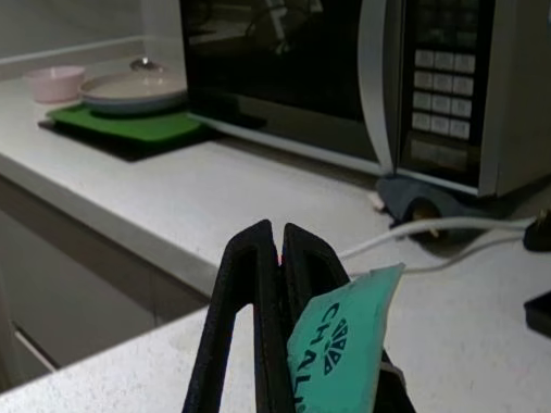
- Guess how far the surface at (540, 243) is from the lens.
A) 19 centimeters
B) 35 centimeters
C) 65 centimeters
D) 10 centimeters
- C
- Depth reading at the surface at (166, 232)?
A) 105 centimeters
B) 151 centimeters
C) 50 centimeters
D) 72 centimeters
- D
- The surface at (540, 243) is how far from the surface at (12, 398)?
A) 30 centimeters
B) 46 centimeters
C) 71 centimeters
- B
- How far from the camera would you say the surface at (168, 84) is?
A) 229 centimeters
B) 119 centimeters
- B
